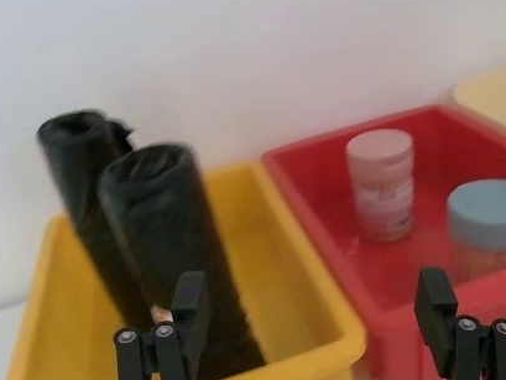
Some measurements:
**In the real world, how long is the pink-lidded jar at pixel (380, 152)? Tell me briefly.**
Around 0.088 metres, longest side.

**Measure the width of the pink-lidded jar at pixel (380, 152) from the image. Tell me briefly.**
Just about 0.047 metres.

